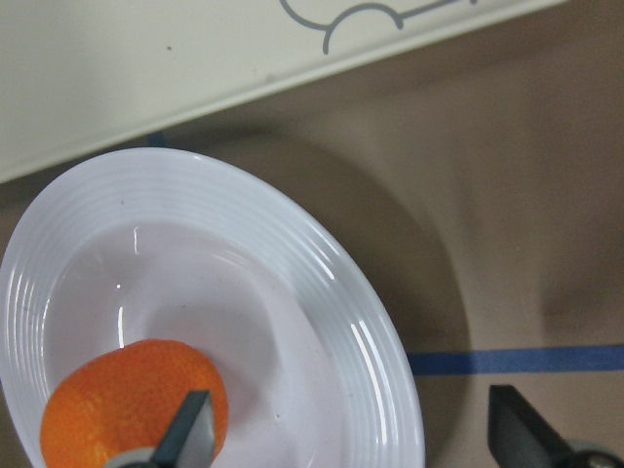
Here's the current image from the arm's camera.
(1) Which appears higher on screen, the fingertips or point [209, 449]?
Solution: the fingertips
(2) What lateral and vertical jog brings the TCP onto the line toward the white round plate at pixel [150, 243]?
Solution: 87 millimeters to the left, 48 millimeters up
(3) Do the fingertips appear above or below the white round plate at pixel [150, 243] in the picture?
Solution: below
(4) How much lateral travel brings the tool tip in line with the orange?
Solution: 87 millimeters to the left
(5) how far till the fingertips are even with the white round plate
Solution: 53 millimeters
